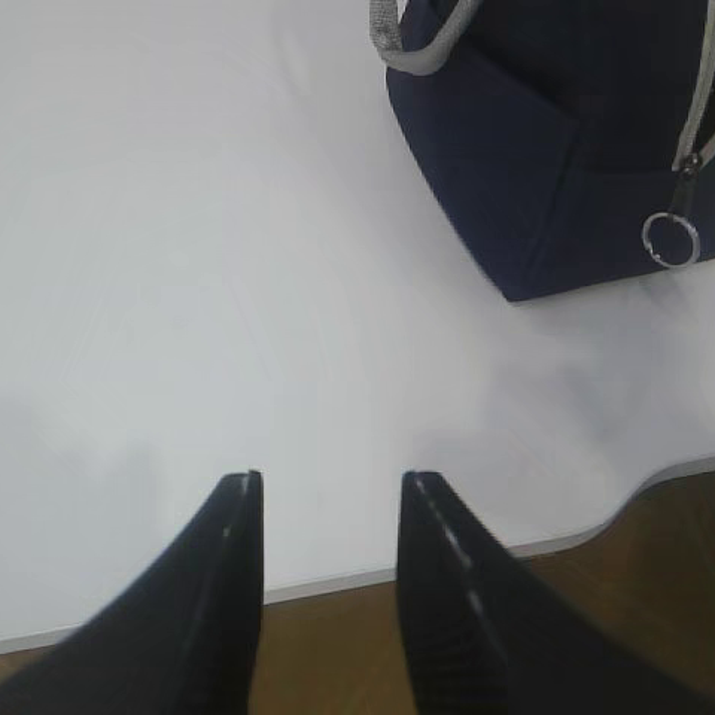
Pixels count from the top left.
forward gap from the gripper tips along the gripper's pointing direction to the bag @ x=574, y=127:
23.9 centimeters.
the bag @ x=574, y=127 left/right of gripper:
Right.
